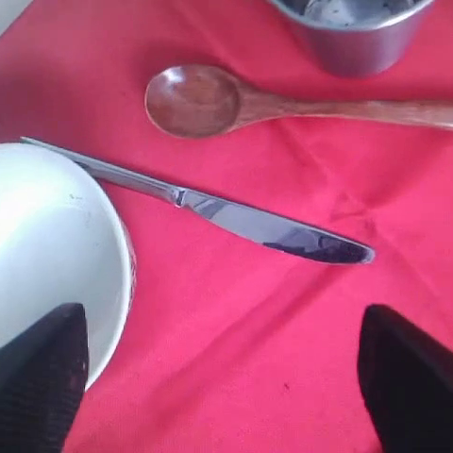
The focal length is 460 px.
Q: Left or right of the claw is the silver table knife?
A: right
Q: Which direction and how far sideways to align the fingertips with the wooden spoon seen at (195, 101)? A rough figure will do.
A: left: 1 cm
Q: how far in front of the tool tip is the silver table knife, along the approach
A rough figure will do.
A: 11 cm
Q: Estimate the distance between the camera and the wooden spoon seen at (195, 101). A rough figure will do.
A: 25 cm
